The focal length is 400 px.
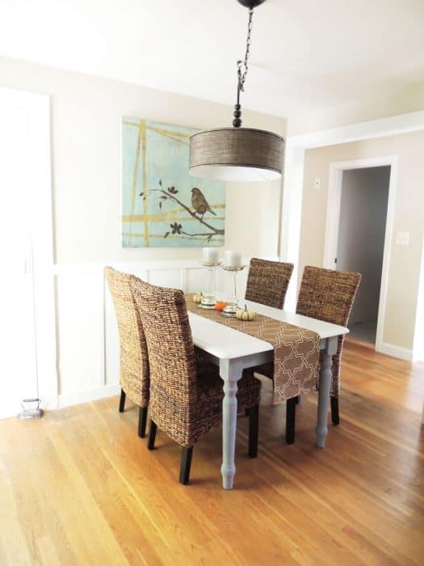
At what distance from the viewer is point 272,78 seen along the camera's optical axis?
2.85m

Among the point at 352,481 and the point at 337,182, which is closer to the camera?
the point at 352,481

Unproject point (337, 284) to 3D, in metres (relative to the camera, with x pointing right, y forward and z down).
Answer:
(0.83, 2.65, 0.01)

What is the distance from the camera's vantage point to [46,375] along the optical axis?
2.84 m

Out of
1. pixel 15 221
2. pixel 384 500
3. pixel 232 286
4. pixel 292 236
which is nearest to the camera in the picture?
pixel 384 500

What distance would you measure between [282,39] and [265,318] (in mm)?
1603

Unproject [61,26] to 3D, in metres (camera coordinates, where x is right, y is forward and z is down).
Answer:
(-0.79, 2.13, -1.35)

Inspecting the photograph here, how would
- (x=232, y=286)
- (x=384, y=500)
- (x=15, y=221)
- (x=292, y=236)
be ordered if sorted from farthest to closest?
(x=292, y=236)
(x=232, y=286)
(x=15, y=221)
(x=384, y=500)

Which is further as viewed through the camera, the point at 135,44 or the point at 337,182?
the point at 337,182

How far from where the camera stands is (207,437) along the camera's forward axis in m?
2.53

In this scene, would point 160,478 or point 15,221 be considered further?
point 15,221

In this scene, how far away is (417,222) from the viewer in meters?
3.92

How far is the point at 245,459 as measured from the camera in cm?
232

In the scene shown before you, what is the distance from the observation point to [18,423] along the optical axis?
8.77 ft

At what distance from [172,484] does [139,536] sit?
37cm

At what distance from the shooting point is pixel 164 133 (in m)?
3.08

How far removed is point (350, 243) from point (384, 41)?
121 inches

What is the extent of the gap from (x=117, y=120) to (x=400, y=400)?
3.01 metres

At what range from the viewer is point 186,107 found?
322cm

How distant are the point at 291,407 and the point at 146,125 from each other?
7.29 feet

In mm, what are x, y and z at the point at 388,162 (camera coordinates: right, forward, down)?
(1822, 4160, -1244)

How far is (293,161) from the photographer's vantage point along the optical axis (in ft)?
12.9

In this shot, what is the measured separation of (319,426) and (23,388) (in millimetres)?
1983
